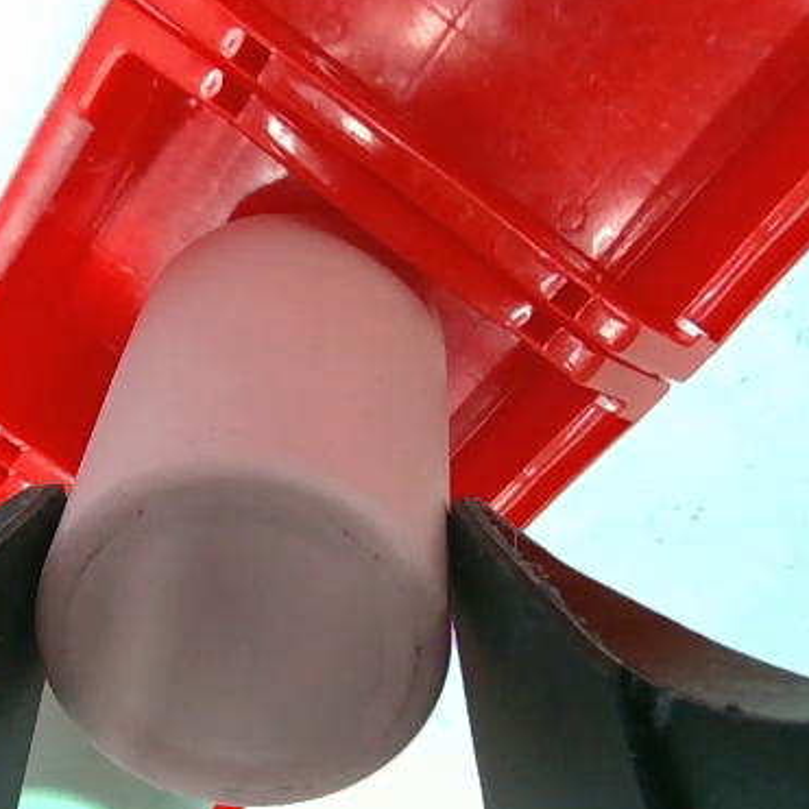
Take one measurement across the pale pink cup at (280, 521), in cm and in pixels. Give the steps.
True span ≈ 5.8 cm
Edges: (85, 453), (445, 579)
Apparent span = sqrt((445 - 85)^2 + (579 - 453)^2) = 381 px
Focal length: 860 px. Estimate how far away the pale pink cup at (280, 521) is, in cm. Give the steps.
Depth = focal length * true span / apparent span = 860 * 5.8 / 381 = 13.1 cm
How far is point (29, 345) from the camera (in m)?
0.259
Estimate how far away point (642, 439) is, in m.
0.289
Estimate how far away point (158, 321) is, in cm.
17.2
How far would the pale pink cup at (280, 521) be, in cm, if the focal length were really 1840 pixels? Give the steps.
Depth = focal length * true span / apparent span = 1840 * 5.8 / 381 = 28.0 cm
